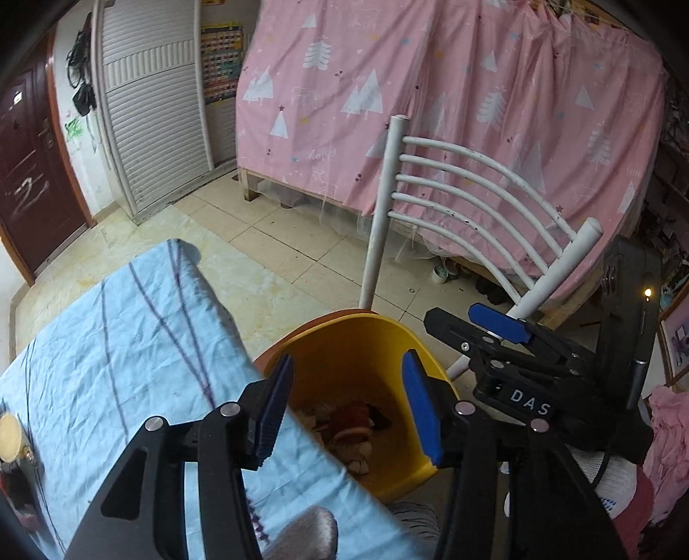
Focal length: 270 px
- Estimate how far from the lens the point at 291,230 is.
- 146.8 cm
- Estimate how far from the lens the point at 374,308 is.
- 116.5 cm
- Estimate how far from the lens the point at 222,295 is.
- 113.8 cm
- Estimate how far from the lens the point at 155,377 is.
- 15.8 cm
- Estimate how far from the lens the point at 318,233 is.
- 146.2 cm
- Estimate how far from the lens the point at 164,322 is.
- 18.9 cm
